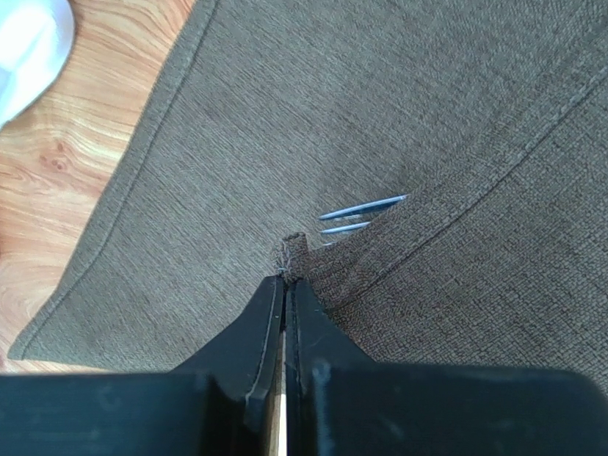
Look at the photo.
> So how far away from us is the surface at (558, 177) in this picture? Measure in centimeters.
Depth: 14.9 cm.
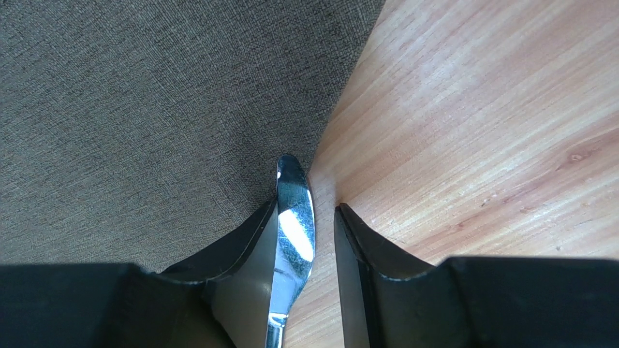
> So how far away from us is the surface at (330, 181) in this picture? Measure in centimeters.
Depth: 14.5 cm.
